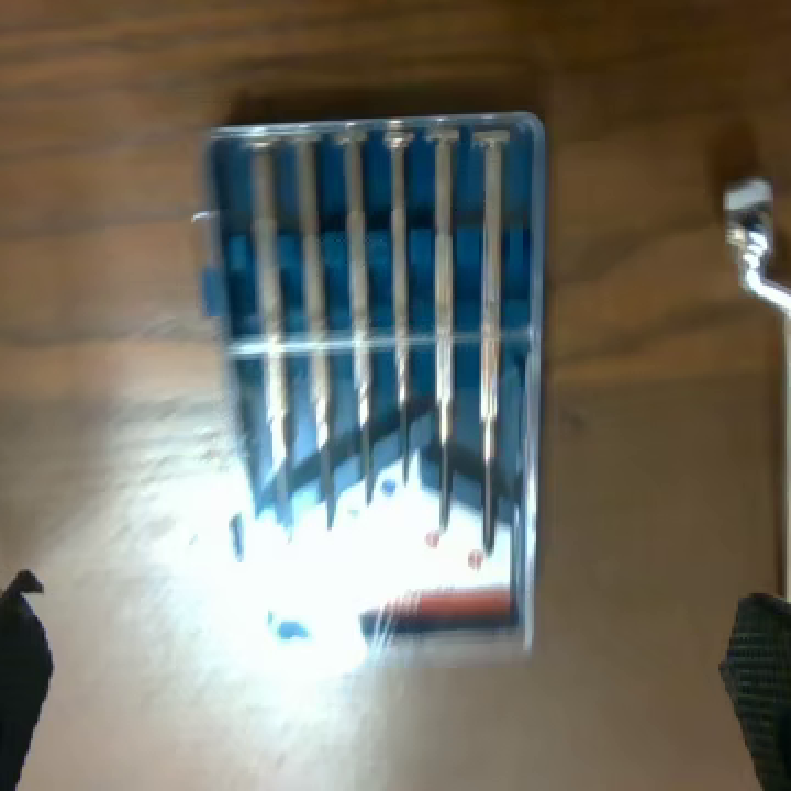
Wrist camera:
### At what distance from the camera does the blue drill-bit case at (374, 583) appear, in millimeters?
194

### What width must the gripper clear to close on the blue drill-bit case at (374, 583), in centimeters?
7.3

